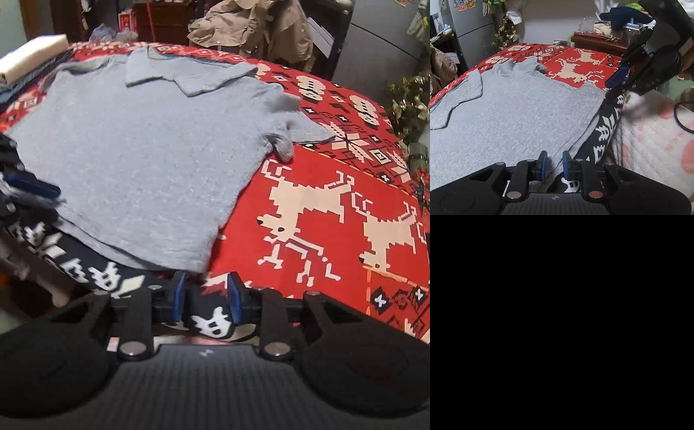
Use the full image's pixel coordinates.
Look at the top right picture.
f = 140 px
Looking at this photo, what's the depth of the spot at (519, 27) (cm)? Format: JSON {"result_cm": 131.8}
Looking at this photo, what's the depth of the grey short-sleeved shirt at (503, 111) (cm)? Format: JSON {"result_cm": 24.7}
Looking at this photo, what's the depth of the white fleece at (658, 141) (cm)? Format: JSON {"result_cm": 17.2}
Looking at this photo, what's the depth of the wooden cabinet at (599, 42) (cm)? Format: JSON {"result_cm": 62.9}
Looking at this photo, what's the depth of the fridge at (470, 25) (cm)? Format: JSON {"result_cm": 109.9}
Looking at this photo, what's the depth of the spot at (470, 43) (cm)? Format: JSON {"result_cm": 120.3}
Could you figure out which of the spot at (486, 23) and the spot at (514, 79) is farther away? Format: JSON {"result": "spot at (486, 23)"}
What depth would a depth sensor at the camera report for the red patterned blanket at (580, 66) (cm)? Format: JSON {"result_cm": 37.2}
